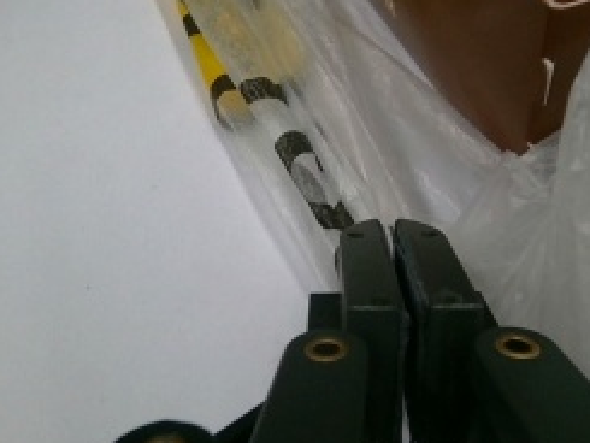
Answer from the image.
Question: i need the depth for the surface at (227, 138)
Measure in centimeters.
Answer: Approx. 14.4 centimeters

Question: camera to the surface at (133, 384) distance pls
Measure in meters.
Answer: Approx. 0.121 meters

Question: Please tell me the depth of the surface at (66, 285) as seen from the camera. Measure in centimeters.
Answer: Approx. 14.0 centimeters

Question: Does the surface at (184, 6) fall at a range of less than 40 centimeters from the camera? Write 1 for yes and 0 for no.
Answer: 1

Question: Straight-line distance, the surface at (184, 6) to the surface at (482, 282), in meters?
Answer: Approx. 0.137 meters

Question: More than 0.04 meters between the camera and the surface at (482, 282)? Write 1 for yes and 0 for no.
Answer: 1

